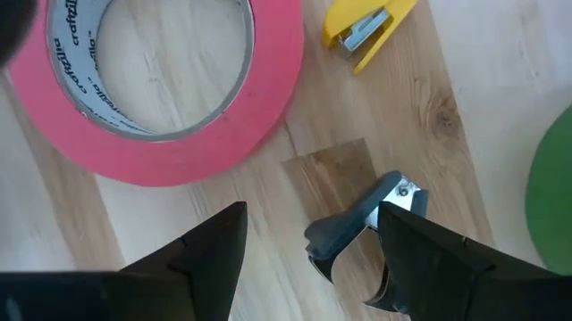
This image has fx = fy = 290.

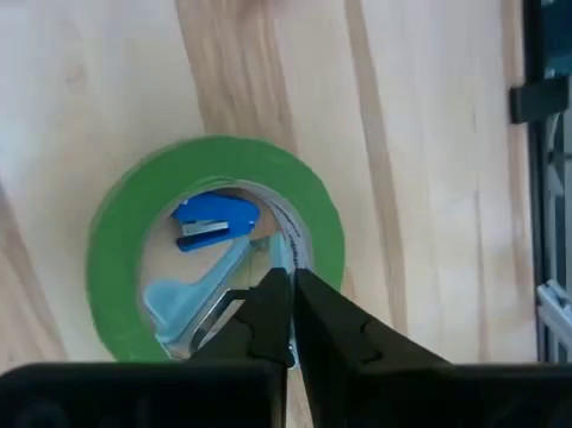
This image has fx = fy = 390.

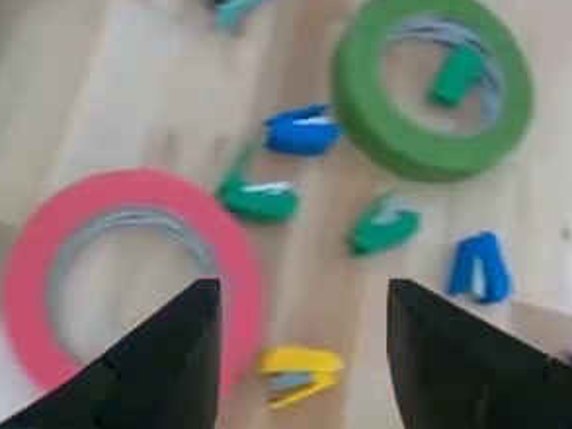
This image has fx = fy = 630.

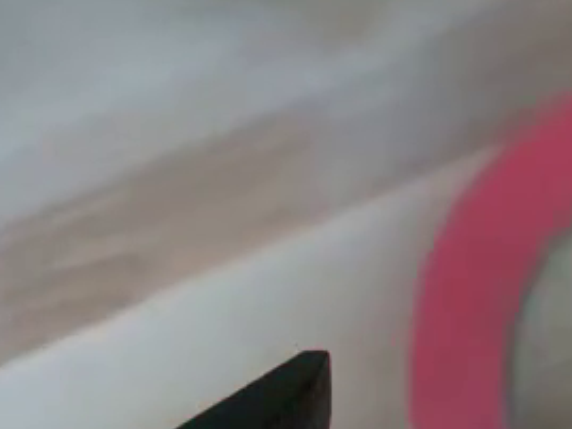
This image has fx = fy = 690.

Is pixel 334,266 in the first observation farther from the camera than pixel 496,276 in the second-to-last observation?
no

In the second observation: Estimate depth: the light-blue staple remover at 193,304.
around 158 mm

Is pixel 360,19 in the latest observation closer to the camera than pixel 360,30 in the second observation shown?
yes

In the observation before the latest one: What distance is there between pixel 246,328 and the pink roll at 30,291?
around 99 mm

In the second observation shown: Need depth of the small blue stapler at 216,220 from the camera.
around 168 mm

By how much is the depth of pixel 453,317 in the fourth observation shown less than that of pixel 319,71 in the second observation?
77 mm

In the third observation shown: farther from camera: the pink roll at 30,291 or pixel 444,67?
pixel 444,67

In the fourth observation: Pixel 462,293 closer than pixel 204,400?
yes

